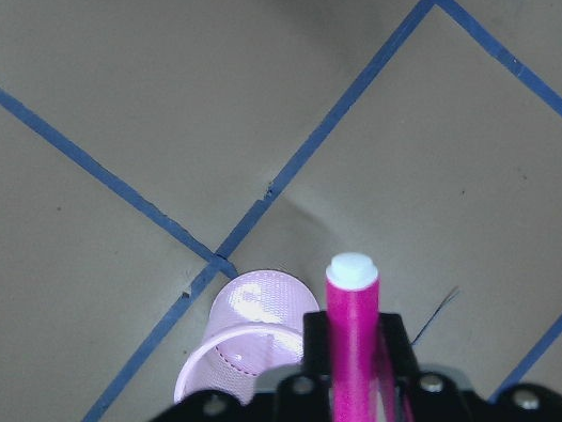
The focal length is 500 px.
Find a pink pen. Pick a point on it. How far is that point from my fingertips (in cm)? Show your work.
Where the fingertips would meet: at (351, 344), depth ≈ 16.0 cm
Pink pen: at (352, 271), depth ≈ 14.5 cm
Ahead = object depth - fingertip depth = 14.5 - 16.0 = -1.5 cm
Right of the fingertips ≈ -0.1 cm
Down from the fingertips ≈ -2.7 cm
Straight-line distance = sqrt(ahead^2 + right^2 + down^2) = sqrt((-1.5)^2 + (-0.1)^2 + (-2.7)^2) = 3.1 cm
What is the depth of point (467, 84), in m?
0.358
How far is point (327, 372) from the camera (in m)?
0.122
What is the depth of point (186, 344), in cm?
36.7
